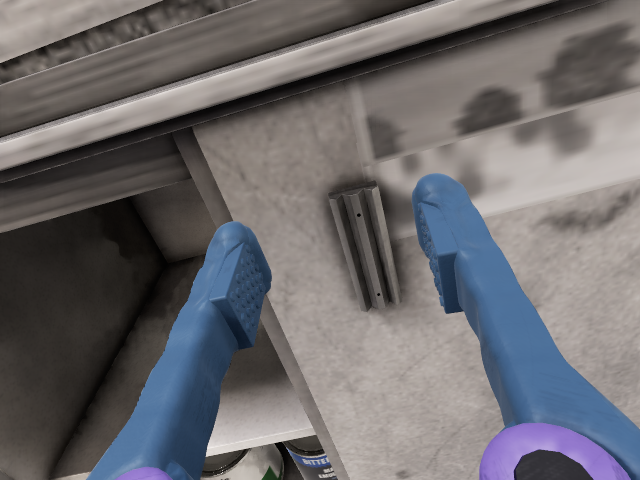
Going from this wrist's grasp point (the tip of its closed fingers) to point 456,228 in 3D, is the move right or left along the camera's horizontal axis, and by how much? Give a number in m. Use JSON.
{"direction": "right", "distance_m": 0.031}

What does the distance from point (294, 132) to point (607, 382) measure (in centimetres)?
30.7

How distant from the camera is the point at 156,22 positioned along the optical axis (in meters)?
0.155

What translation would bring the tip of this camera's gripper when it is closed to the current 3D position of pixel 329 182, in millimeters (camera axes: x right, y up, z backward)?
(-1, 29, -62)

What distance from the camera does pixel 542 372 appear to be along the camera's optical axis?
0.062m

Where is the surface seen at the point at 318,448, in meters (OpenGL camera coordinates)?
(-0.003, -0.358, -0.642)

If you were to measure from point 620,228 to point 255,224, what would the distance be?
212mm

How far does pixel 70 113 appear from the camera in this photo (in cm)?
17.2

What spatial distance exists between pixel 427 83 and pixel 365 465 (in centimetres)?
32.2

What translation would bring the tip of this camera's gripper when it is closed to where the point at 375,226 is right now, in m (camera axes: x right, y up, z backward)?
(0.024, 0.006, -0.067)

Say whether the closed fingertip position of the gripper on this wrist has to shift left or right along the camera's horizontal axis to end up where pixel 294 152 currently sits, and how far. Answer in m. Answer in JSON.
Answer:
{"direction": "left", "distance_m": 0.019}

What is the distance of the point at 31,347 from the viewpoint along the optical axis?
51.4 cm

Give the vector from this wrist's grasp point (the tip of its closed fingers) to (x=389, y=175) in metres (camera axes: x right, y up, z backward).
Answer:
(0.031, 0.032, -0.061)

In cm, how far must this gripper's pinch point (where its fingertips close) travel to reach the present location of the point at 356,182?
7.0

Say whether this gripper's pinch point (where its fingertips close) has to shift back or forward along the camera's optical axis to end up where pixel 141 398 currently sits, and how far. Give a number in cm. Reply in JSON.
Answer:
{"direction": "back", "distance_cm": 5.2}

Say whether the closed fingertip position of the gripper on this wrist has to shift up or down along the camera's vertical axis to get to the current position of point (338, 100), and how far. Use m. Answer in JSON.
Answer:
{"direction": "up", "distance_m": 0.064}

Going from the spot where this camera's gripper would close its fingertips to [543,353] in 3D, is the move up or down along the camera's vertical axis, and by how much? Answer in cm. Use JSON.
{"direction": "down", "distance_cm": 2.1}

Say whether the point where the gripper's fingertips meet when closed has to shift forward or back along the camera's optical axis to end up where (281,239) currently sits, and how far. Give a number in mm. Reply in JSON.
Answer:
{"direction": "forward", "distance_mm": 79}

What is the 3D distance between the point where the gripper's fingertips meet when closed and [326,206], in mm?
71

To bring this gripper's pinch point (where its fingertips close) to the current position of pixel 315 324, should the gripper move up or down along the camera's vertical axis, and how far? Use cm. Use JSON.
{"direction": "down", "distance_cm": 5.8}
